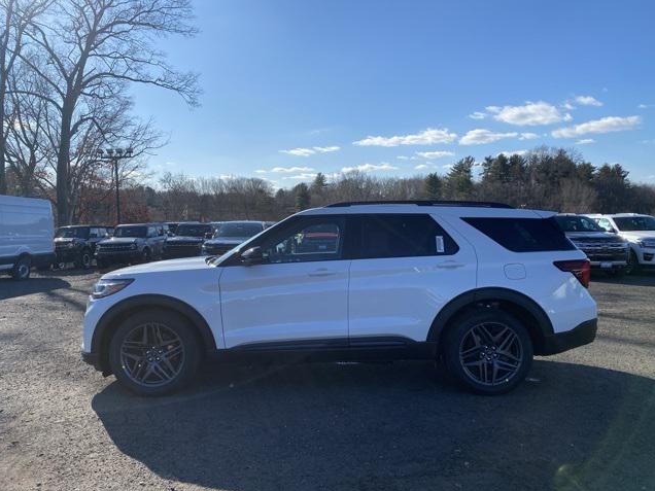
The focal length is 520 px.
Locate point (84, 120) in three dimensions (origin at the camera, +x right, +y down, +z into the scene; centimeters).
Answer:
(-1668, -857, 3595)

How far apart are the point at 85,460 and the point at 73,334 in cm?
499

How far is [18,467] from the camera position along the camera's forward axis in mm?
3723

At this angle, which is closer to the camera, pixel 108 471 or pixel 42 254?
pixel 108 471

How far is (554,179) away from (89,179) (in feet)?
195

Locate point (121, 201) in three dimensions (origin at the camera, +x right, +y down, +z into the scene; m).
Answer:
(-23.13, -4.96, 58.54)

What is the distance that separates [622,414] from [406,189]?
76.2m

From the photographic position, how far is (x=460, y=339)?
5.07 m

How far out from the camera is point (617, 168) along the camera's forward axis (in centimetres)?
7951

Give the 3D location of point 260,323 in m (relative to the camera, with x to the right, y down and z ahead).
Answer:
(-0.64, 0.74, 4.96)

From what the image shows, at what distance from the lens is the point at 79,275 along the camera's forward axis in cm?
1989

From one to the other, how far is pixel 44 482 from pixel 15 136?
43294 mm

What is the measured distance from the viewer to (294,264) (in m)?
5.02

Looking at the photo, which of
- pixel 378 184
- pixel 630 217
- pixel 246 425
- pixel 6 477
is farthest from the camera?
pixel 378 184

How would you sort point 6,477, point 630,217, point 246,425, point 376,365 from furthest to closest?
1. point 630,217
2. point 376,365
3. point 246,425
4. point 6,477

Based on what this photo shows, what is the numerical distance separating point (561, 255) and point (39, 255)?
18.6 metres

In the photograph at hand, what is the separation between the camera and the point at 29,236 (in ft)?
59.9

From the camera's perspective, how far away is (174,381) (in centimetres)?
505

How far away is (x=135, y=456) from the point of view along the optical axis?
3.87 metres

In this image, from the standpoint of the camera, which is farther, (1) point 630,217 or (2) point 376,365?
(1) point 630,217

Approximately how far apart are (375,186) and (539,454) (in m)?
75.9

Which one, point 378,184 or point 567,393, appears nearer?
point 567,393

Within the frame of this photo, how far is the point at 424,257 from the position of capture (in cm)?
507
